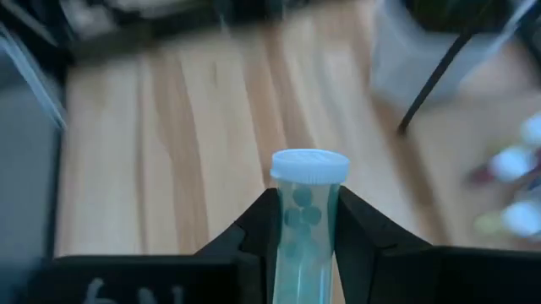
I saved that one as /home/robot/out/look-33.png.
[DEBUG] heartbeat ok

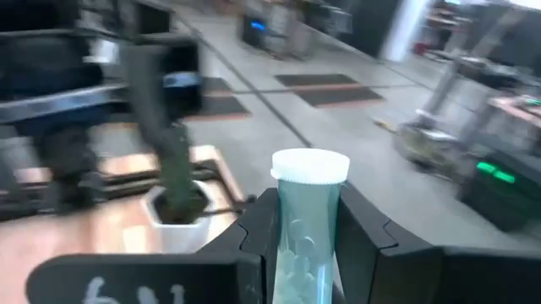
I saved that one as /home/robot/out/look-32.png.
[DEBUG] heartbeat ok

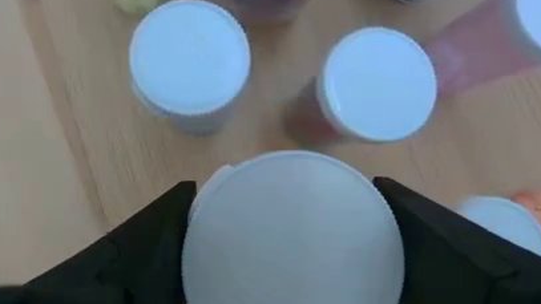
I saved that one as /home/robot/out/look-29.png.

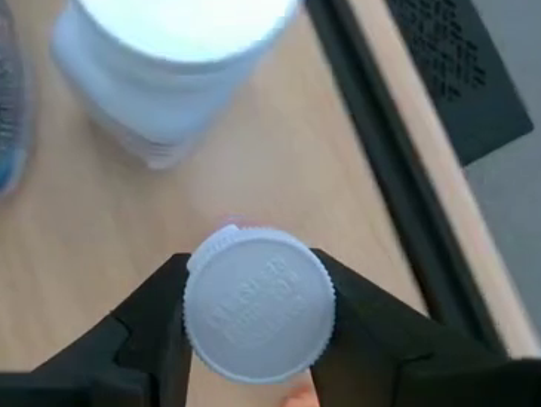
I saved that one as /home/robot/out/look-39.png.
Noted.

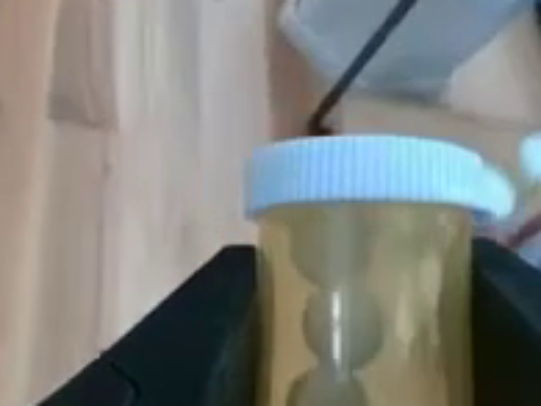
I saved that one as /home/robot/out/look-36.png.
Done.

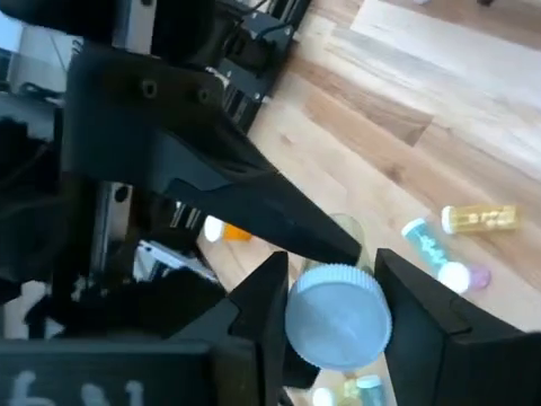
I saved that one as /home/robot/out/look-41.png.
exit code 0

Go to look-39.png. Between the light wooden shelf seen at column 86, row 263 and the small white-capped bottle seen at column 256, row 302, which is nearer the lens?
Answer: small white-capped bottle
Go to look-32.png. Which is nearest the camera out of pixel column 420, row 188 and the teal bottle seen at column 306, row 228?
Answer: teal bottle seen at column 306, row 228
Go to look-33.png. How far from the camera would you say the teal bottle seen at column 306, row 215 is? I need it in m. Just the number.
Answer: 0.098
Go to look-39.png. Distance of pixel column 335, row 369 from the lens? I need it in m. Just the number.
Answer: 0.085
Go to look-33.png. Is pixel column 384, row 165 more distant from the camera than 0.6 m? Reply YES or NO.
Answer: NO.
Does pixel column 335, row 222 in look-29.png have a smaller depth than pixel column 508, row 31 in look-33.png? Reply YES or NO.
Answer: YES.
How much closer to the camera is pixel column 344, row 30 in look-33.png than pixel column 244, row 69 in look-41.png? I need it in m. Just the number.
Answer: 0.167
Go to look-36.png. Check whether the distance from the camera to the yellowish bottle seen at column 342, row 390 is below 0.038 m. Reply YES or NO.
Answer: NO.
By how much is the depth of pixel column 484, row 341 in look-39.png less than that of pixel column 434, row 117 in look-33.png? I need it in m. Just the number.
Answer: 0.123
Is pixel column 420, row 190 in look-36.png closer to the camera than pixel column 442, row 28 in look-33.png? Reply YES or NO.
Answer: YES.
